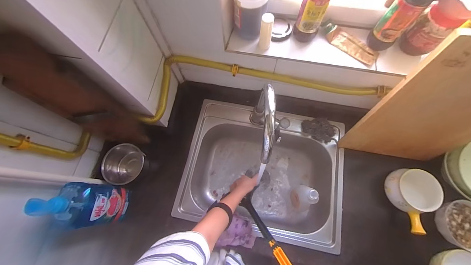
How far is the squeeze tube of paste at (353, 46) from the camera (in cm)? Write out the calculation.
Endpoints: (321, 25), (376, 61)
Actual size ≈ 17.6 cm
Apparent size = √((376 - 321)² + (61 - 25)²) = 66 px
Focal length ≈ 200 px
Distance from the camera = focal length × actual size / apparent size = 200 × 17.6 / 66 = 53.3 cm
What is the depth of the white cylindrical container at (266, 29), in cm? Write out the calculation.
Endpoints: (269, 12), (263, 50)
Actual size ≈ 9.8 cm
Apparent size = √((269 - 263)² + (50 - 12)²) = 38 px
Distance from the camera = focal length × actual size / apparent size = 200 × 9.8 / 38 = 51.6 cm
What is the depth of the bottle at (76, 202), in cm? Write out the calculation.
Endpoints: (27, 200), (127, 209)
Actual size ≈ 26.6 cm
Apparent size = √((127 - 27)² + (209 - 200)²) = 100 px
Distance from the camera = focal length × actual size / apparent size = 200 × 26.6 / 100 = 53.2 cm
